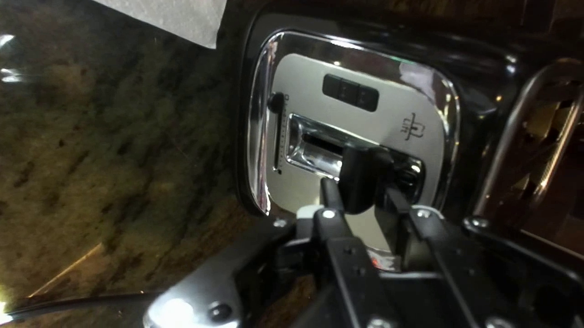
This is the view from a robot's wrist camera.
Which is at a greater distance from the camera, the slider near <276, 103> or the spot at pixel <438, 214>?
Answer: slider near <276, 103>
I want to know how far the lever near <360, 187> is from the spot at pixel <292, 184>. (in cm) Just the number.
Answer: 7
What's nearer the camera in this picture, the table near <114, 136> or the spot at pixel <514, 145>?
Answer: spot at pixel <514, 145>
